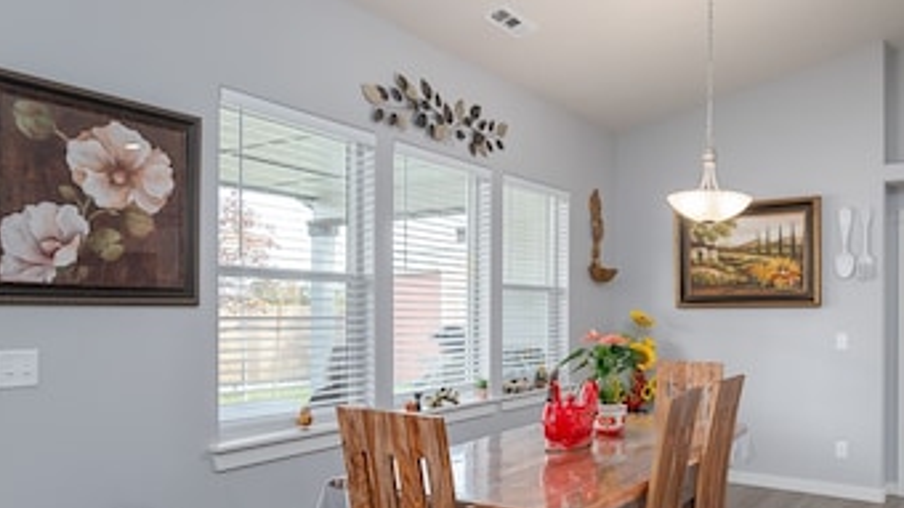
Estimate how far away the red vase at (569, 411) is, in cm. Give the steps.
Opposite edges: (554, 380), (554, 450)
Actual size ≈ 29.4 cm
Apparent size = 450 - 380 = 70 px
Focal length ≈ 740 px
Depth = focal length * actual size / apparent size = 740 * 29.4 / 70 = 310.8 cm
